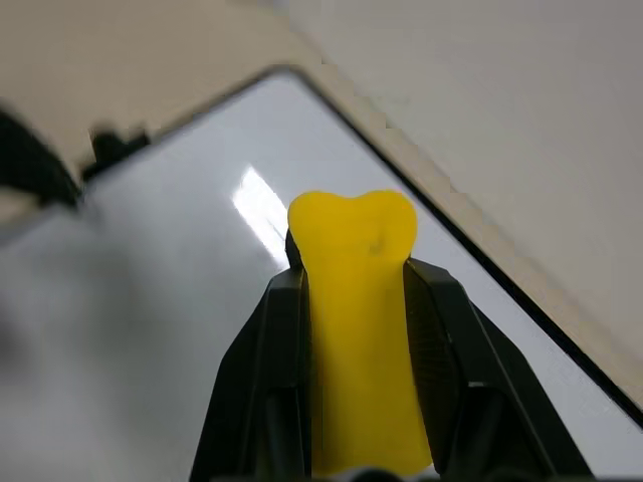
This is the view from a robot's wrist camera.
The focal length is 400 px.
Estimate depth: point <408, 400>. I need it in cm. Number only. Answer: 8.5
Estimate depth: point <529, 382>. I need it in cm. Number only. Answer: 6.3
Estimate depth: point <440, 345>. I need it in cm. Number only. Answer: 6.8
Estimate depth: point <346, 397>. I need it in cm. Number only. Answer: 8.6
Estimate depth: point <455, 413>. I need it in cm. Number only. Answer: 6.5
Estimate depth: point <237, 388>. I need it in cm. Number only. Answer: 6.3
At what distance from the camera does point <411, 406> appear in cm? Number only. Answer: 8.5
